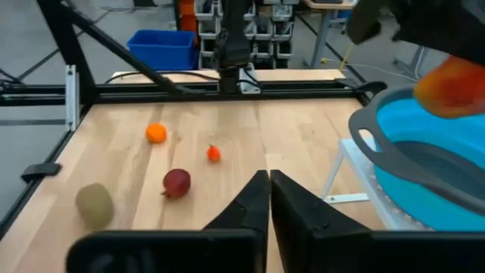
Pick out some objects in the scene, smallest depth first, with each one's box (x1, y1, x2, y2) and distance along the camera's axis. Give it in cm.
blue collapsible colander: [349, 87, 485, 231]; 19.7 cm
white metal rack: [321, 139, 431, 231]; 25.6 cm
green brown kiwi: [76, 184, 114, 230]; 36.5 cm
small red tomato: [162, 169, 191, 199]; 40.8 cm
orange fruit: [207, 145, 221, 162]; 48.9 cm
orange fruit: [146, 124, 167, 143]; 52.5 cm
storage bin rack: [194, 0, 299, 69]; 217.3 cm
blue plastic bin: [127, 30, 196, 71]; 219.6 cm
orange plastic crate: [180, 16, 198, 46]; 250.5 cm

